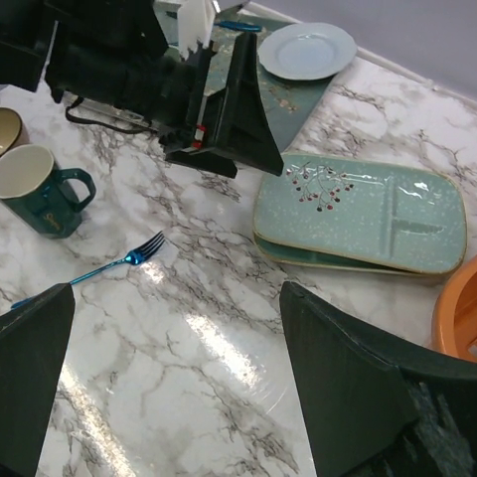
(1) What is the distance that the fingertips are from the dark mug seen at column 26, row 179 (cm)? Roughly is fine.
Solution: 37 cm.
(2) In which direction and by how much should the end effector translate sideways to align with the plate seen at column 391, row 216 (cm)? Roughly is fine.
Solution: Right by 23 cm.
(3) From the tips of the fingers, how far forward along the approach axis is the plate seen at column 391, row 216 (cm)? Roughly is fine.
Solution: 21 cm.
